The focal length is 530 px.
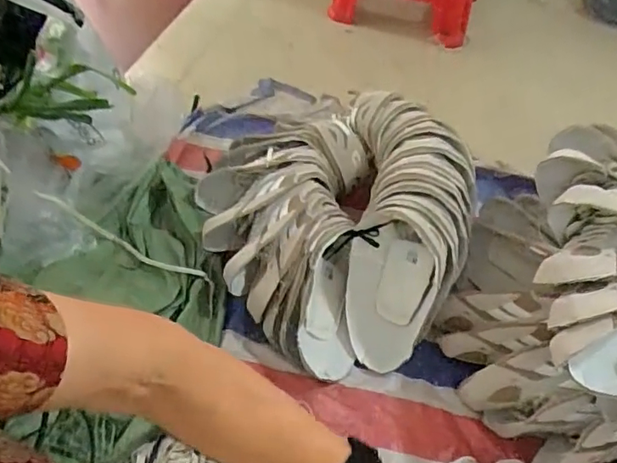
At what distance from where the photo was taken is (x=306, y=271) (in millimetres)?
793

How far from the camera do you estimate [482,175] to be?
1.083 m

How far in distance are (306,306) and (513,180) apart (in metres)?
0.543

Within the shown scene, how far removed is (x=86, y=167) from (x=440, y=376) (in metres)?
0.717

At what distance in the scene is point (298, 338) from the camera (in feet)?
2.549

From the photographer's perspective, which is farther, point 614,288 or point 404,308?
point 404,308

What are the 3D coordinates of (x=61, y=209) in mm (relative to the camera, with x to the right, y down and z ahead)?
(-381, -34, 837)

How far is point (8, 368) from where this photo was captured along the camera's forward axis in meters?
0.255

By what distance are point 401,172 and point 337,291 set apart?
0.221 meters

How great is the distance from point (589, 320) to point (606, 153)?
31.3 cm

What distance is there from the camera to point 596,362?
67.1cm

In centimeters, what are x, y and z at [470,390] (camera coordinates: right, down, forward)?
(23.7, 23.2, 75.7)

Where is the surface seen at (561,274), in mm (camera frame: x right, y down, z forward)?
(318, 54, 646)

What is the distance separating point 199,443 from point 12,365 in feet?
0.432

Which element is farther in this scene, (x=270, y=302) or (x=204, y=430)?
(x=270, y=302)

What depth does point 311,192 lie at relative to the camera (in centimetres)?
87.2

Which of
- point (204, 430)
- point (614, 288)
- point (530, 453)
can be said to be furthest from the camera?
point (530, 453)

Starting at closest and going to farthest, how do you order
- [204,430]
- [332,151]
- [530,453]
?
[204,430], [530,453], [332,151]

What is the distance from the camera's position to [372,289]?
84.2 centimetres

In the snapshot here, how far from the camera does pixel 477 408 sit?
759mm

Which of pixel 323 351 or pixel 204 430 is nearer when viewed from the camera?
pixel 204 430

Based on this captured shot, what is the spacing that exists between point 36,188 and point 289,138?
0.413m

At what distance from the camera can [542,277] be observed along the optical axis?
66.2 centimetres
